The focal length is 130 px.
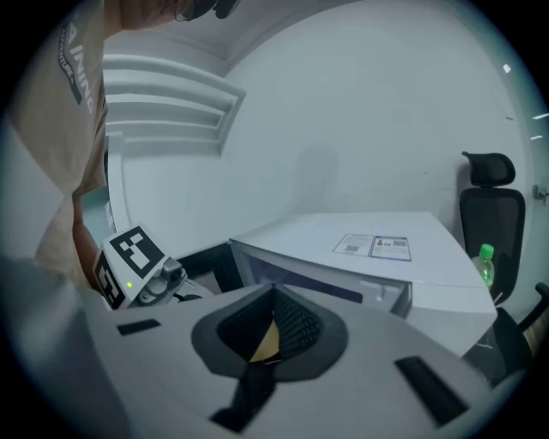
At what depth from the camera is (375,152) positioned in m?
0.522

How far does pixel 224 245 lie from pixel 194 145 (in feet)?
4.215

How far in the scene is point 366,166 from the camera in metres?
0.569

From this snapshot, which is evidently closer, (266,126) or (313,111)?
(313,111)

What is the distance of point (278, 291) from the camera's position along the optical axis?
9.8 cm

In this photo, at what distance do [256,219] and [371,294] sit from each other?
3.572ft

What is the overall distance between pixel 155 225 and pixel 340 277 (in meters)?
1.258

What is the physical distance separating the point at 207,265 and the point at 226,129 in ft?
4.472

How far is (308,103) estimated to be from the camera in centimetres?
63.8

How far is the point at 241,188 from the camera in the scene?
3.863ft

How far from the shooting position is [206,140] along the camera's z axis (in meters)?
1.148

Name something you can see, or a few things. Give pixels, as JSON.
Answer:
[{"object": "black chair", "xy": [491, 198]}]

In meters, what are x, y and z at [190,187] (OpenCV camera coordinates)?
(-0.795, -0.294, 1.059)

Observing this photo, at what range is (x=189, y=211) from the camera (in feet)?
3.480

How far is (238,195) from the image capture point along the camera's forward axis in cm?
123.5

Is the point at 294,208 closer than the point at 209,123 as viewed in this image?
Yes

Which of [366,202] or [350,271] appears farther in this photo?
[366,202]

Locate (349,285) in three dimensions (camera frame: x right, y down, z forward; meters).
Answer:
(0.082, 0.073, 0.123)
